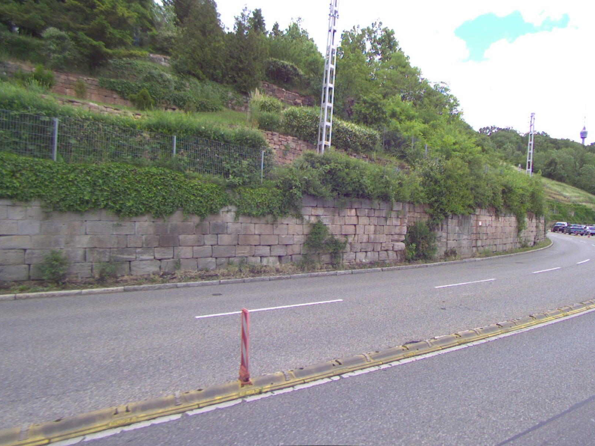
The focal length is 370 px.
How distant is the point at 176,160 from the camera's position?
977 cm

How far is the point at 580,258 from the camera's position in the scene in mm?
16453

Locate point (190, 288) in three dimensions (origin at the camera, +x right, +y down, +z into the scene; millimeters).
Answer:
(-2514, 1480, 8833)

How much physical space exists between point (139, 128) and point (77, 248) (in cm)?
327

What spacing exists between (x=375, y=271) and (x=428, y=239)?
4385mm

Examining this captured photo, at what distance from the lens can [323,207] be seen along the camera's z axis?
470 inches

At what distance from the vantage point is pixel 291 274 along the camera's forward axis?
1068cm

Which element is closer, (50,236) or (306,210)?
(50,236)

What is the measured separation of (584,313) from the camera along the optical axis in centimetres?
616

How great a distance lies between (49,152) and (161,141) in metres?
2.45

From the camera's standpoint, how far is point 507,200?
19336 mm

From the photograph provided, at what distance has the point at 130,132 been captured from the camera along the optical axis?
32.1ft

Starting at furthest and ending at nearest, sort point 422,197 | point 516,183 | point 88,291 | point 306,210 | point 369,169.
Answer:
1. point 516,183
2. point 422,197
3. point 369,169
4. point 306,210
5. point 88,291

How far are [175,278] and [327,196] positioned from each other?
5.08 meters

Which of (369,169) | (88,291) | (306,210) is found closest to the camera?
(88,291)

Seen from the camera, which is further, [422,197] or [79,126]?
[422,197]

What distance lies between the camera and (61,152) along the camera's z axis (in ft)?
29.2

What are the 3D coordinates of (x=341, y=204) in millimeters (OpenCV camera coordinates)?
(1473, -576, 12031)

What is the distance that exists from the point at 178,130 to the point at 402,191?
830 centimetres

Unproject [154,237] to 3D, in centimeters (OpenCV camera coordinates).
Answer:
(-353, 36, 939)

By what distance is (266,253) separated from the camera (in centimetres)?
1090

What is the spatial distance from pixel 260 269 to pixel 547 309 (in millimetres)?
6927

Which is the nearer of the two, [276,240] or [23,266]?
[23,266]
